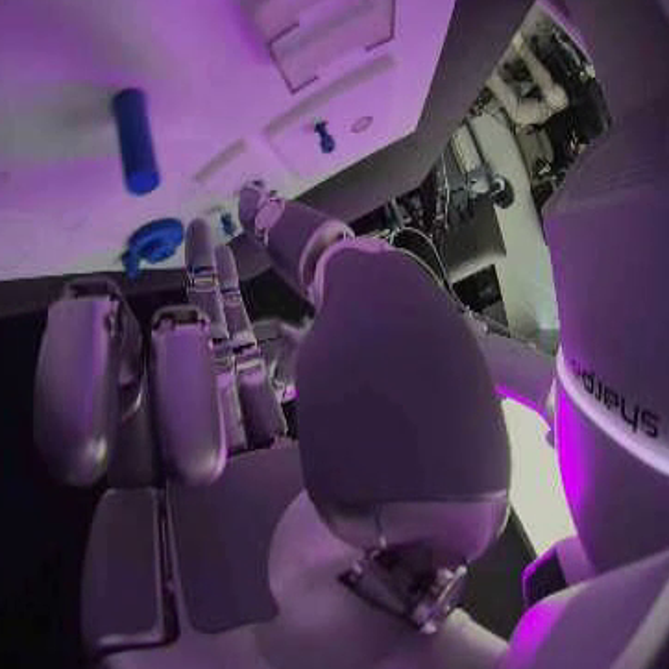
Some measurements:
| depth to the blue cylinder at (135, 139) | 64 mm |
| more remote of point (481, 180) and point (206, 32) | Point (481, 180) |
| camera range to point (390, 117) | 224 mm |
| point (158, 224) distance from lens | 184 mm |
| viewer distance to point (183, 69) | 77 mm |
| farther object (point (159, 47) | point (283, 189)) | Point (283, 189) |
